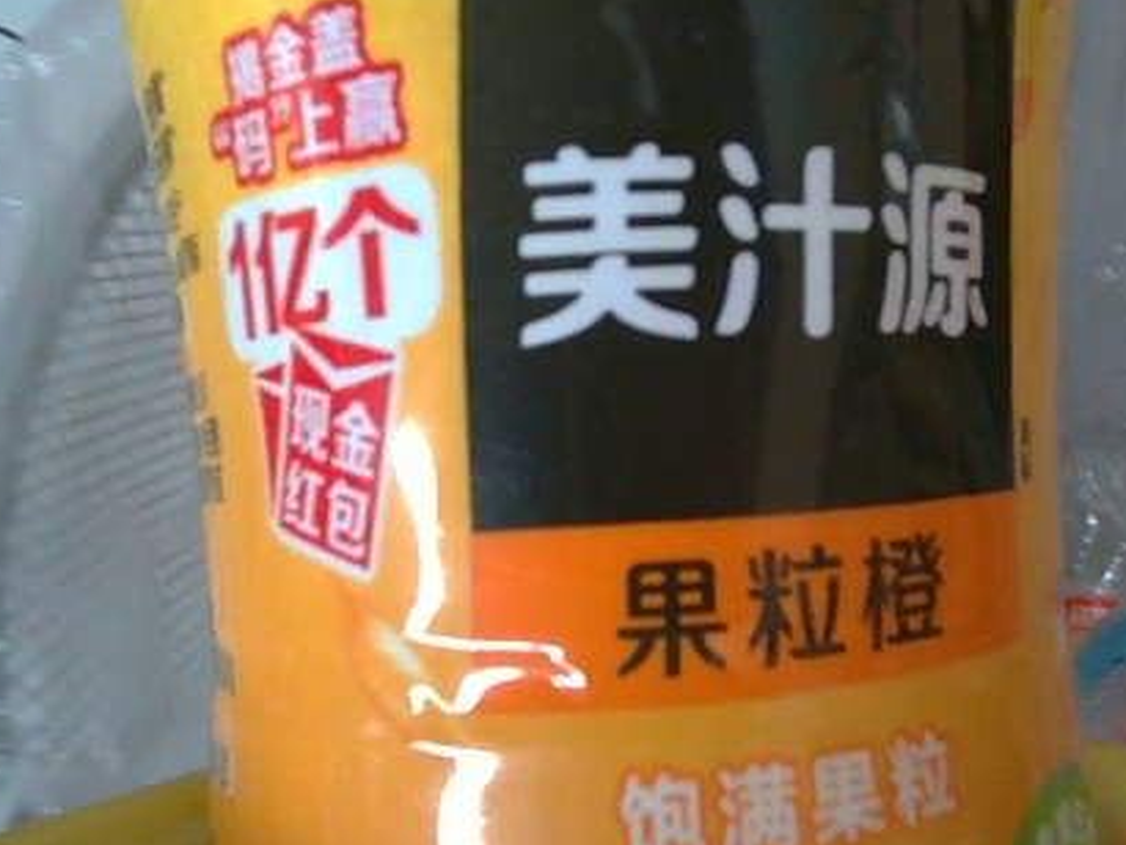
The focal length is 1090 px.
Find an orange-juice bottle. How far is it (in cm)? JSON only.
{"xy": [601, 72], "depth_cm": 5.5}
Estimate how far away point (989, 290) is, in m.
0.063
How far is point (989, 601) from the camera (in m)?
0.061
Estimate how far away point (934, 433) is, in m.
0.060
